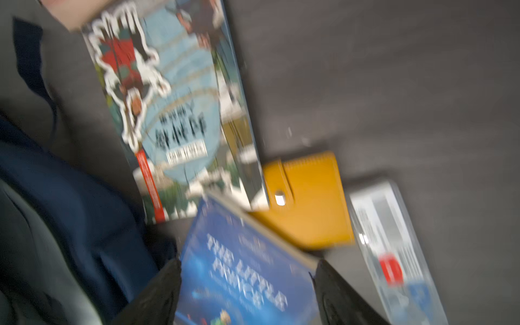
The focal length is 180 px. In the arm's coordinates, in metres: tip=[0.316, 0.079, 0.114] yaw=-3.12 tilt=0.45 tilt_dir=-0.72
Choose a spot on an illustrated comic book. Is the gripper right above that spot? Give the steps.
Illustrated comic book: pixel (159, 46)
Going straight down, the gripper lands at: (279, 205)
Offset right in the picture ≈ -0.134 m
Offset up in the picture ≈ 0.149 m
Picture right, in the arm's axes = (cos(yaw), sin(yaw)) = (cos(-3.12), sin(-3.12)) = (-1.000, -0.022)
Picture up, in the arm's axes = (-sin(yaw), cos(yaw)) = (0.022, -1.000)
Move = offset right × picture right + offset up × picture up = -0.134 × (-1.000, -0.022) + 0.149 × (0.022, -1.000) = (0.137, -0.146) m
Goal = tip + move = (0.316, 0.079) + (0.137, -0.146) = (0.453, -0.067) m
Length of the move = √(0.137² + (-0.146)²) = 0.200 m
Lined up (within 0.02 m)? 0.200 ≥ 0.02, so no
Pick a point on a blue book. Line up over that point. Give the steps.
Blue book: pixel (246, 274)
Going straight down, the gripper lands at: (279, 205)
Offset right in the picture ≈ -0.034 m
Offset up in the picture ≈ -0.077 m
Picture right, in the arm's axes = (cos(yaw), sin(yaw)) = (cos(-3.12), sin(-3.12)) = (-1.000, -0.022)
Picture up, in the arm's axes = (-sin(yaw), cos(yaw)) = (0.022, -1.000)
Move = offset right × picture right + offset up × picture up = -0.034 × (-1.000, -0.022) + (-0.077) × (0.022, -1.000) = (0.032, 0.078) m
Goal = tip + move = (0.316, 0.079) + (0.032, 0.078) = (0.348, 0.157) m
Length of the move = √(0.032² + 0.078²) = 0.084 m
Lined up before the move (within 0.02 m)? 0.084 ≥ 0.02, so no
